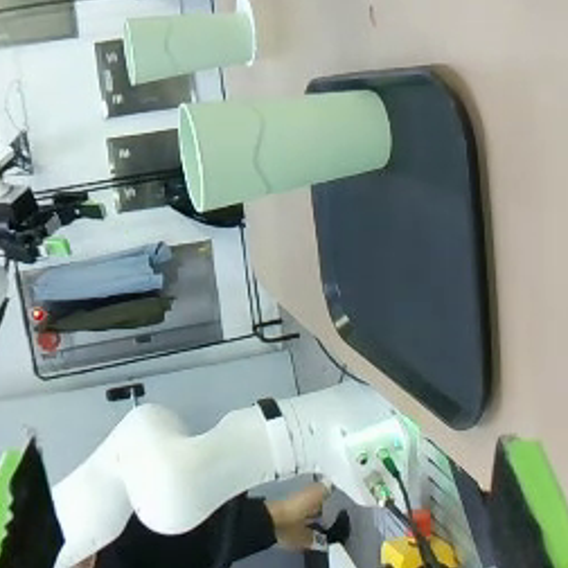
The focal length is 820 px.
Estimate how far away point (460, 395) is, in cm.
58.7
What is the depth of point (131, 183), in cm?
430.4
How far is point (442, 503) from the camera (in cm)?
102.7
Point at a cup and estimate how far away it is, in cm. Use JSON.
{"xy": [246, 149], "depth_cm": 60.4}
